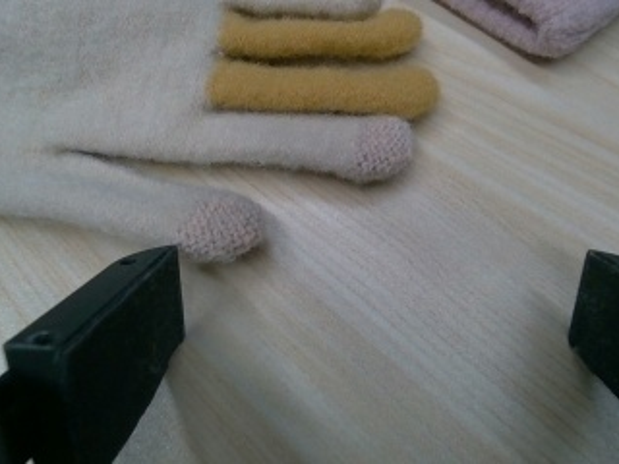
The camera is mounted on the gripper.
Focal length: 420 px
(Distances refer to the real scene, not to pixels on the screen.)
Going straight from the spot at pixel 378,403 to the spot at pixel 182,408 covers 0.04 meters.
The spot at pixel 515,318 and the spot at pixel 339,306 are 0.04 meters apart.
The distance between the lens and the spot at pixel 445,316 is 0.10 meters.
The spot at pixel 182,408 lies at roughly 0.09 meters from the camera.
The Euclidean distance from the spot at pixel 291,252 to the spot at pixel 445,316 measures 0.04 meters.
